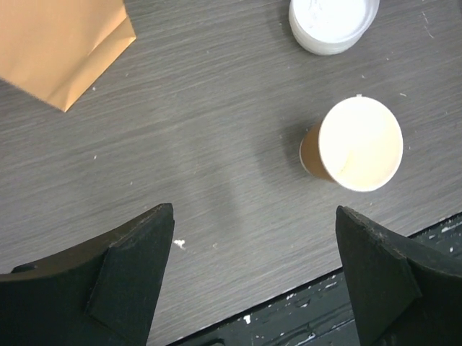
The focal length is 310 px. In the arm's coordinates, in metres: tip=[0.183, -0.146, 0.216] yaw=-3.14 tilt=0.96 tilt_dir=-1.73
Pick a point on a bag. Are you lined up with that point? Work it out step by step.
Bag: pixel (48, 43)
Where the gripper would land if it went straight down: (216, 204)
Gap right in the picture ≈ -0.134 m
Gap up in the picture ≈ 0.120 m
Picture right, in the arm's axes = (cos(yaw), sin(yaw)) = (cos(-3.14), sin(-3.14)) = (-1.000, -0.002)
Picture up, in the arm's axes = (-sin(yaw), cos(yaw)) = (0.002, -1.000)
Move = gap right · picture right + gap up · picture up = -0.134 · (-1.000, -0.002) + 0.120 · (0.002, -1.000) = (0.134, -0.120) m
Goal = tip + move = (0.183, -0.146) + (0.134, -0.120) = (0.317, -0.266) m
Distance to move = √(0.134² + (-0.120)²) = 0.180 m
Lined up (within 0.02 m)? 0.180 ≥ 0.02, so no
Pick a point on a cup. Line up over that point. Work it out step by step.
Cup: pixel (351, 147)
Where the gripper would land if it went straight down: (216, 204)
Gap right in the picture ≈ 0.154 m
Gap up in the picture ≈ 0.066 m
Picture right, in the arm's axes = (cos(yaw), sin(yaw)) = (cos(-3.14), sin(-3.14)) = (-1.000, -0.002)
Picture up, in the arm's axes = (-sin(yaw), cos(yaw)) = (0.002, -1.000)
Move = gap right · picture right + gap up · picture up = 0.154 · (-1.000, -0.002) + 0.066 · (0.002, -1.000) = (-0.154, -0.066) m
Goal = tip + move = (0.183, -0.146) + (-0.154, -0.066) = (0.029, -0.212) m
Distance to move = √((-0.154)² + (-0.066)²) = 0.168 m
Lined up to begin with (within 0.02 m)? 0.168 ≥ 0.02, so no
